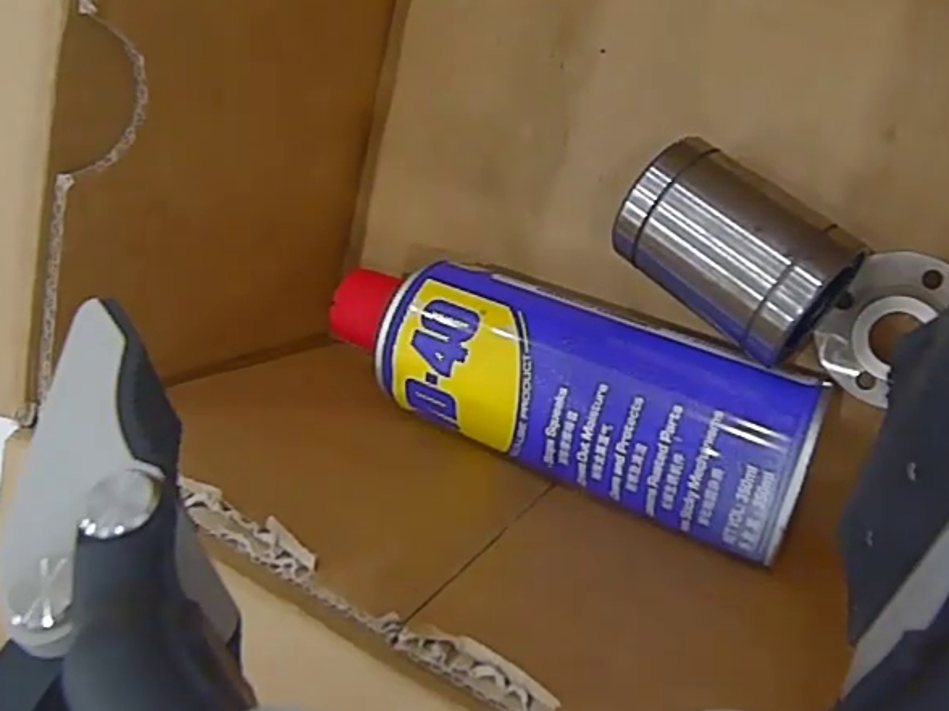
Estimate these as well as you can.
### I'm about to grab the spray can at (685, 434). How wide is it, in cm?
I'd say 6.2cm.

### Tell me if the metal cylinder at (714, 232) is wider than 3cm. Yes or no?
yes

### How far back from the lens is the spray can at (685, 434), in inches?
The spray can at (685, 434) sits about 9.6in away.

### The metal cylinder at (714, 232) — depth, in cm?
I'd estimate 24.0cm.

